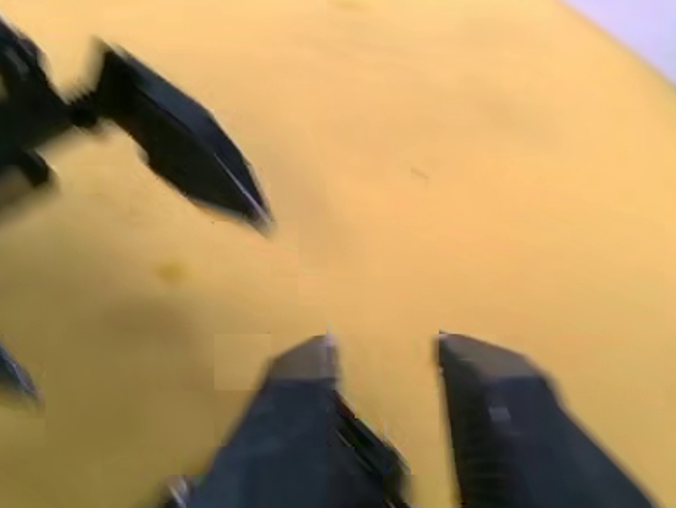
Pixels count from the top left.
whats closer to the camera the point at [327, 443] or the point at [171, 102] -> The point at [327, 443]
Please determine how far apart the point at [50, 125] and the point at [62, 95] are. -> 11 mm
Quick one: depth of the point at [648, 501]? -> 68 mm
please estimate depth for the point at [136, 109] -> 215 mm
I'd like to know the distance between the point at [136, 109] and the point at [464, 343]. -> 154 mm
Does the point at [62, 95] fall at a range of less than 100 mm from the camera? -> No
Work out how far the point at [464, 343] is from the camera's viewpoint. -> 96 mm
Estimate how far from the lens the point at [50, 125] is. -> 223 mm
